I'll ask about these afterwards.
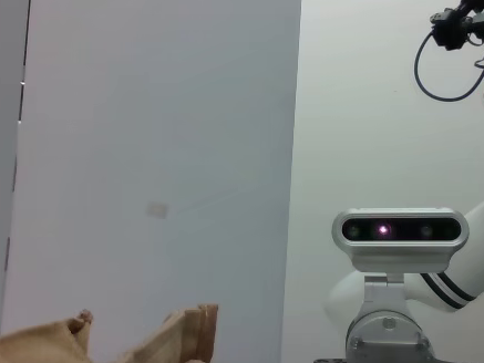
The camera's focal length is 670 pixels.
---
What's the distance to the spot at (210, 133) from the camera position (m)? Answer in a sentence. The depth is 1.05 meters.
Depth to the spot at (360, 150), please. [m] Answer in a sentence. It's roughly 2.34 meters from the lens.
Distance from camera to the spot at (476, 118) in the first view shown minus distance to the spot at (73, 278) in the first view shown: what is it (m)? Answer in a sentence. That's about 1.26 meters.
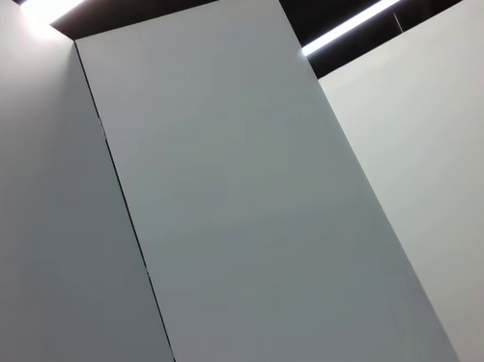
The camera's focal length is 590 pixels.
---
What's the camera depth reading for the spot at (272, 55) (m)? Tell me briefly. 1.15 meters.
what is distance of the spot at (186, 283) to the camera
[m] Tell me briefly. Looks like 0.98 meters.
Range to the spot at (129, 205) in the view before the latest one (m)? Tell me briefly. Approximately 1.03 meters.
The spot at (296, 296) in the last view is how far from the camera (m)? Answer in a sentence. The camera is 0.97 meters from the spot at (296, 296) in the last view.
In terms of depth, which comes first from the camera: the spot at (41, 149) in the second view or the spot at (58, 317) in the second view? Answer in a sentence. The spot at (58, 317) in the second view is closer to the camera.
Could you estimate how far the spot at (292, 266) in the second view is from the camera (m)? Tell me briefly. Estimated at 0.99 meters.
